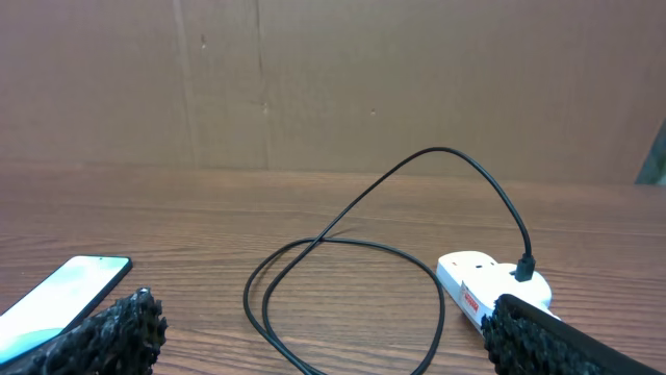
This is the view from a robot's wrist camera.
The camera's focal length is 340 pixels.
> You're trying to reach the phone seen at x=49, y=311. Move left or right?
left
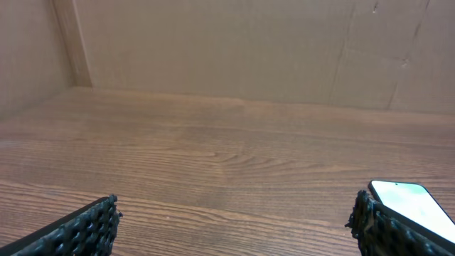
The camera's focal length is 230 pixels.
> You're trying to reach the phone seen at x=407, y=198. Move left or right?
right
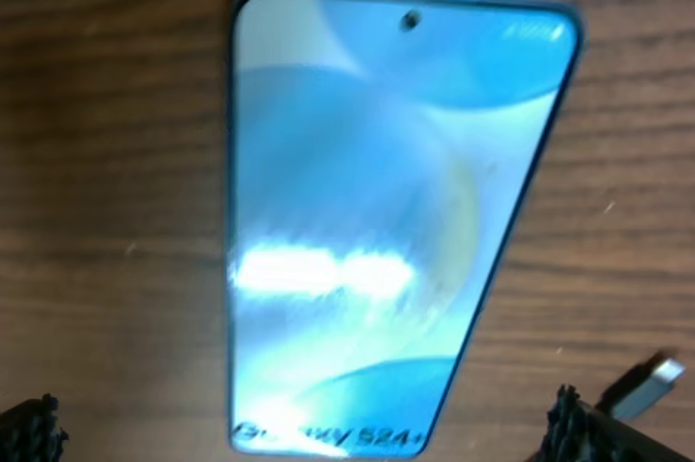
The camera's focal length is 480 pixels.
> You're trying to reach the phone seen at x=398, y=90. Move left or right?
right
